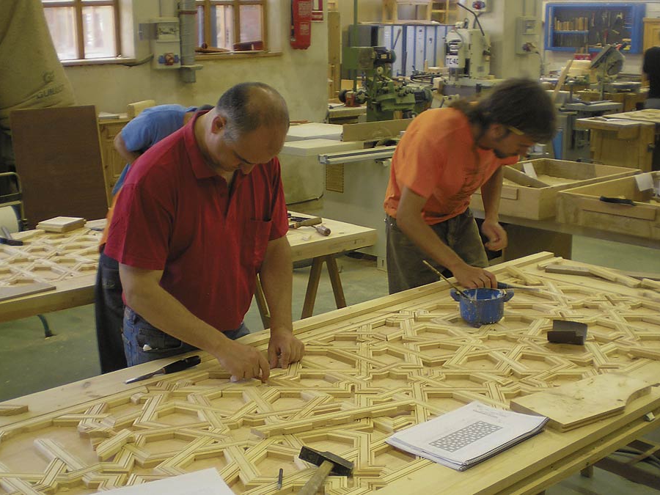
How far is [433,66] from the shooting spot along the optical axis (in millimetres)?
14256

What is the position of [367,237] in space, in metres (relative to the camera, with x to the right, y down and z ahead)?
(0.18, -0.05, 3.98)

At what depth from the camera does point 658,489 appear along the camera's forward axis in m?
3.12

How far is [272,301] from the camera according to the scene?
8.13ft

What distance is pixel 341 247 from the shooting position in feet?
12.6

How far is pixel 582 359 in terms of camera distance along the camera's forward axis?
231cm

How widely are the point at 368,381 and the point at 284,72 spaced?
6.46 metres

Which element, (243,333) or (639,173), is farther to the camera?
(639,173)

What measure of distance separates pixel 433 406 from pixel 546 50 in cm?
1388

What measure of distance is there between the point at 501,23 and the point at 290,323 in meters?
8.50

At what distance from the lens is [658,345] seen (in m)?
2.45

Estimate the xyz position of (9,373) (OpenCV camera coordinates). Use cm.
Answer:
(-182, 72, 458)

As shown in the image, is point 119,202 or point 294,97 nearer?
point 119,202

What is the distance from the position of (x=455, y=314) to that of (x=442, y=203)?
664 mm

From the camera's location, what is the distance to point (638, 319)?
8.76 ft

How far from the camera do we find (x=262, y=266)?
2552 mm

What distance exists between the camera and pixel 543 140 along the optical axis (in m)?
2.82

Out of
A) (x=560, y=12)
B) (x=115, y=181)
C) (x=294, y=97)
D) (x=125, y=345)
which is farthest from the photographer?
(x=560, y=12)

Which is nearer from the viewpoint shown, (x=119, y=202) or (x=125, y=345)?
(x=119, y=202)

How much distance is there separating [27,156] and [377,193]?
2.51m

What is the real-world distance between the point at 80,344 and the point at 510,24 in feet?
23.6

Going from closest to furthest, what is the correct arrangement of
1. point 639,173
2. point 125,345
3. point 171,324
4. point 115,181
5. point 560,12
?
1. point 171,324
2. point 125,345
3. point 639,173
4. point 115,181
5. point 560,12

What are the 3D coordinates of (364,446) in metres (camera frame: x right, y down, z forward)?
(0.07, 0.43, 1.79)
